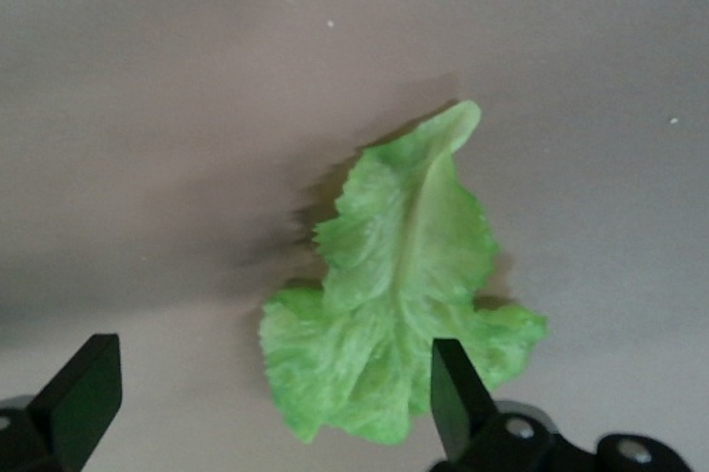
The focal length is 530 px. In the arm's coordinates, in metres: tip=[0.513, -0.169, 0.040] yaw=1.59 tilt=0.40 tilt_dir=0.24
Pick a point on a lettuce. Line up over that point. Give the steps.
Lettuce: at (401, 292)
Spot straight below the gripper: (275, 254)
Offset right in the picture ≈ 0.047 m
Offset up in the picture ≈ -0.008 m
Picture right, in the arm's axes = (cos(yaw), sin(yaw)) = (cos(1.59), sin(1.59)) = (-0.019, 1.000)
Picture up, in the arm's axes = (-sin(yaw), cos(yaw)) = (-1.000, -0.019)
Move = offset right · picture right + offset up · picture up = 0.047 · (-0.019, 1.000) + (-0.008) · (-1.000, -0.019) = (0.007, 0.047) m
Target = tip + move = (0.513, -0.169) + (0.007, 0.047) = (0.520, -0.122) m
Distance to move = √(0.007² + 0.047²) = 0.048 m
Lined up before the move (within 0.02 m)? 0.048 ≥ 0.02, so no
